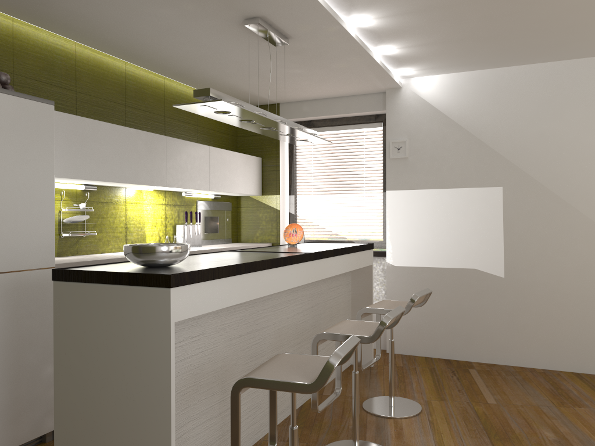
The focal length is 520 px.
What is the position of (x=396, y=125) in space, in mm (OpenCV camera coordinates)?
(993, -981, 5163)

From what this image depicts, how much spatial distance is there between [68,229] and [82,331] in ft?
5.93

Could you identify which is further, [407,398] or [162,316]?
[407,398]

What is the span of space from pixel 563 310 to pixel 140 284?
3.91m

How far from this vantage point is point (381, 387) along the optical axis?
4.16 m

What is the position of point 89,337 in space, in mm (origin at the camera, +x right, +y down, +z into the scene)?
(-902, 496, 2238)

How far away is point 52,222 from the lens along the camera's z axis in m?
3.15

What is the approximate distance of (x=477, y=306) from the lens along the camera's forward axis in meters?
4.86

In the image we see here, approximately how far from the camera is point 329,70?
14.9 feet

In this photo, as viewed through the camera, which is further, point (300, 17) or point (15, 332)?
point (300, 17)

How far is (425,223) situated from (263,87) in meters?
2.09

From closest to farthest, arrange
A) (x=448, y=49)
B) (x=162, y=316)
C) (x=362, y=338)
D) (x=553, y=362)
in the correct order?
(x=162, y=316) → (x=362, y=338) → (x=448, y=49) → (x=553, y=362)

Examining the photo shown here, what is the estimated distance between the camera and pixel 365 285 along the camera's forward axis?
4748mm

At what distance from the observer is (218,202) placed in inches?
222

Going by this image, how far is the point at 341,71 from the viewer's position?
14.9 feet

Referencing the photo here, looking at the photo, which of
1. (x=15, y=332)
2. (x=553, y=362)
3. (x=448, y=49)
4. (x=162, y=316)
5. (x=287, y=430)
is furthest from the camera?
(x=553, y=362)

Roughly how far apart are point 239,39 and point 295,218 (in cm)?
257

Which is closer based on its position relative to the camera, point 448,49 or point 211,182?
point 448,49

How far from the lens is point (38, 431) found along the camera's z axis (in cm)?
306

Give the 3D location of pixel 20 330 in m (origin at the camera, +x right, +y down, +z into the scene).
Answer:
(-1.59, 0.61, 2.95)

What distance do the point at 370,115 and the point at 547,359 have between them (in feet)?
9.63

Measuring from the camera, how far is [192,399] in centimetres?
254

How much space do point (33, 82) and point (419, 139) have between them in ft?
11.1
